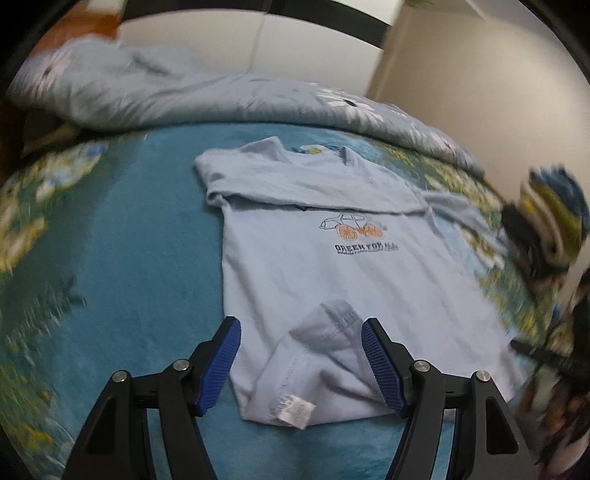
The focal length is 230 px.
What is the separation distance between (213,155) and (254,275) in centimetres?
21.4

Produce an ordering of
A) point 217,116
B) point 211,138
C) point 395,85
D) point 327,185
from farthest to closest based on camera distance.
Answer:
point 395,85
point 217,116
point 211,138
point 327,185

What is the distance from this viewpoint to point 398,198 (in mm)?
336

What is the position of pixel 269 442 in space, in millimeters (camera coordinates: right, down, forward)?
(-18, 118, 110)

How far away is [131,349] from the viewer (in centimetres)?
12.3

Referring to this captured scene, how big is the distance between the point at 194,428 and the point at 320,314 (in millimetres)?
129

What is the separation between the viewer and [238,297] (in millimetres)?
171

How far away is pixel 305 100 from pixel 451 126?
2335mm

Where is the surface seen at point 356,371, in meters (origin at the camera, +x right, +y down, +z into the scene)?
(0.042, 0.081, 0.147)

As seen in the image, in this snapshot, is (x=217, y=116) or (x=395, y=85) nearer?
(x=217, y=116)

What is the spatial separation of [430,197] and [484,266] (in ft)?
0.53

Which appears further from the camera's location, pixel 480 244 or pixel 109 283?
pixel 480 244

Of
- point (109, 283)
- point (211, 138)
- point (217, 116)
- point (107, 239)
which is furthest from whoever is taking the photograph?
point (217, 116)

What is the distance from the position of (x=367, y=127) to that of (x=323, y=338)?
624mm

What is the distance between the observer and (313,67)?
127.4 centimetres

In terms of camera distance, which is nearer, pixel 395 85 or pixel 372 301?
pixel 372 301

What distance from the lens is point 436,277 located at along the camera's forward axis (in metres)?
0.24

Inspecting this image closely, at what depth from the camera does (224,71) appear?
1127 millimetres

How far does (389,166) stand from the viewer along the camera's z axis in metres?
0.46

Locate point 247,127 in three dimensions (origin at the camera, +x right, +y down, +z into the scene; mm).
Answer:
(-114, -295, 436)

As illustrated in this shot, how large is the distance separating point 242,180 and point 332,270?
0.494ft

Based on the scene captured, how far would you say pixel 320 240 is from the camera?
23.8cm

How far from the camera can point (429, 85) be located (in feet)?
5.93
